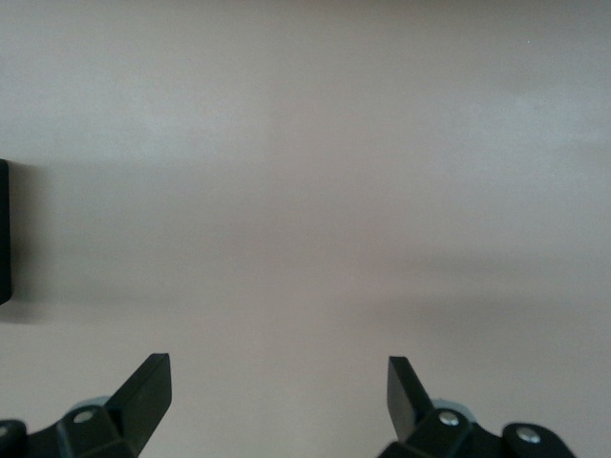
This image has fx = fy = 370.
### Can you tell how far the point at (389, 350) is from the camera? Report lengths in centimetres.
58.9 centimetres.

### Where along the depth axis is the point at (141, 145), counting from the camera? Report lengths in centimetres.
I'd say 54.3 centimetres.

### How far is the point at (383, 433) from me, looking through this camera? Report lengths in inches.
About 24.1 inches from the camera.

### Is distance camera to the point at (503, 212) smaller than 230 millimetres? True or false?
False

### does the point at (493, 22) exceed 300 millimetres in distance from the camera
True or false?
True

